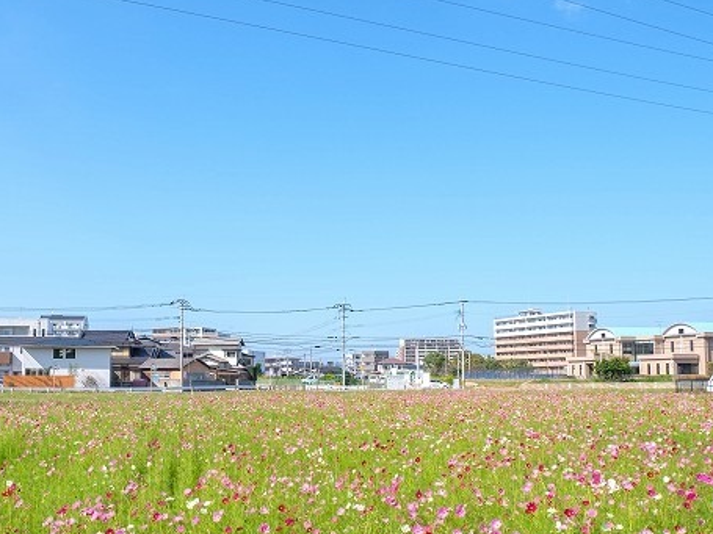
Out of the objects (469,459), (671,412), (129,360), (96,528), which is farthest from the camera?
(129,360)

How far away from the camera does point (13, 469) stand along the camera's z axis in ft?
23.9

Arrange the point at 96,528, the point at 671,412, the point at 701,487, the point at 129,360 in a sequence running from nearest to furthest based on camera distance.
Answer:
1. the point at 96,528
2. the point at 701,487
3. the point at 671,412
4. the point at 129,360

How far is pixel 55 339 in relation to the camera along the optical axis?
193ft

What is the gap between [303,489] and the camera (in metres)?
5.62

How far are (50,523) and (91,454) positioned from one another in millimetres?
3419

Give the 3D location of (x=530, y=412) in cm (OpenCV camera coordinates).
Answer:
(280, 242, 1205)

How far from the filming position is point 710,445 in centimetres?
788

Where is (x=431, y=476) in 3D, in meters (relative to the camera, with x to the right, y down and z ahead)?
(0.69, 1.99, 6.74)

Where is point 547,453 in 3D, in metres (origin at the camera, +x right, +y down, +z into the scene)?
(1.91, 1.91, 7.46)

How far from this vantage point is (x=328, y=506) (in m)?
5.45

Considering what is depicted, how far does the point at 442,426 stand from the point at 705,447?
3.36 metres

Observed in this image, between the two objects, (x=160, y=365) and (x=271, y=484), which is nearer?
(x=271, y=484)

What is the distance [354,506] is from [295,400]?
15082 mm

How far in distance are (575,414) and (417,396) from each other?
10060 millimetres

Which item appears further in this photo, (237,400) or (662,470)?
(237,400)

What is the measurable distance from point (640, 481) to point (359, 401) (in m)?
11.7

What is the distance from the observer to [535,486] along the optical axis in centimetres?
601

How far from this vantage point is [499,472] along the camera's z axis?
21.9 feet

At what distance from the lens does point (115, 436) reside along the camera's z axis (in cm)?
951

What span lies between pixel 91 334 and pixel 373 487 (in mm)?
63978

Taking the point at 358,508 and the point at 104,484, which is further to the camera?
the point at 104,484

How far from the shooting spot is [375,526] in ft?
16.0
